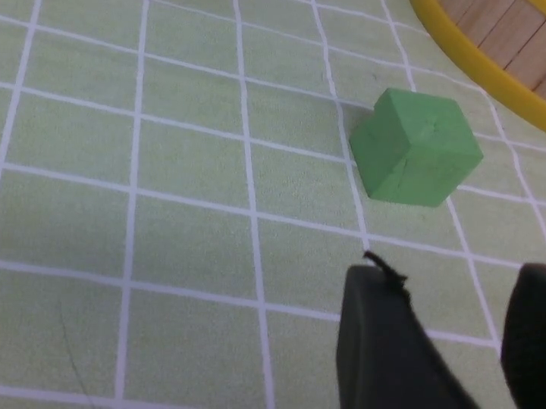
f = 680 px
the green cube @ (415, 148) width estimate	5.6 cm
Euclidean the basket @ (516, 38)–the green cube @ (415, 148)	13.1 cm
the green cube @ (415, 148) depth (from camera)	27.4 cm
